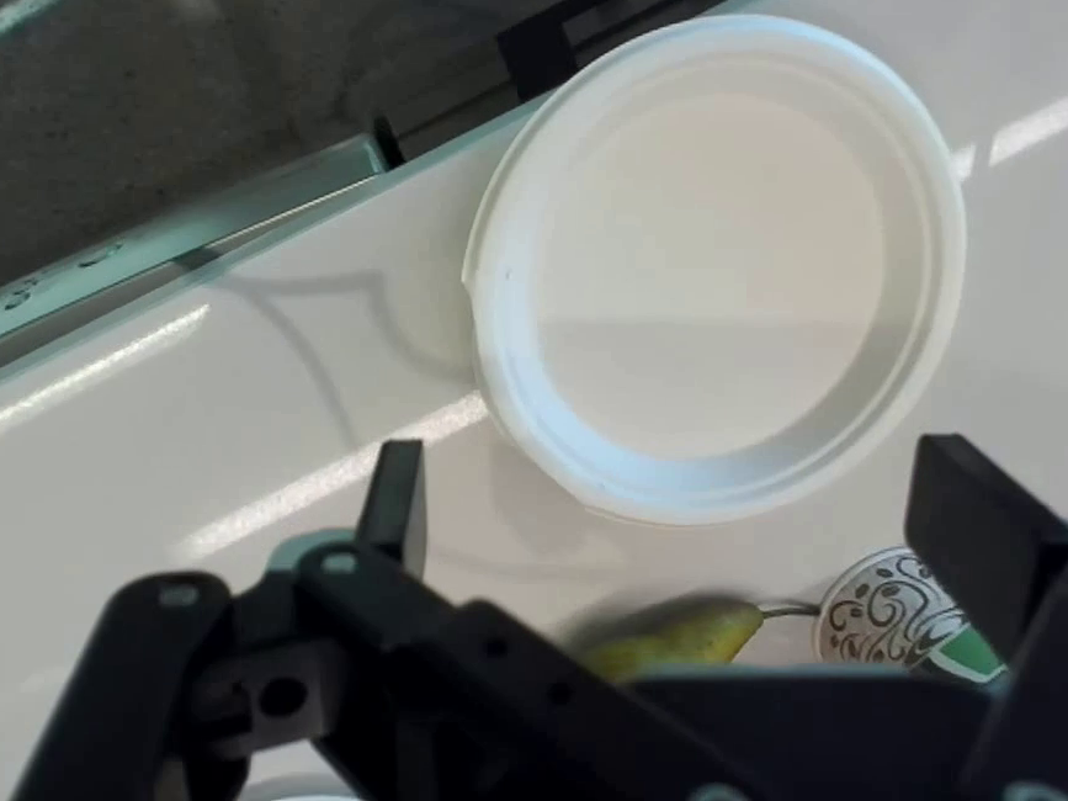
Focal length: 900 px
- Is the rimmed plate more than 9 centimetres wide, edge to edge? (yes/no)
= Yes
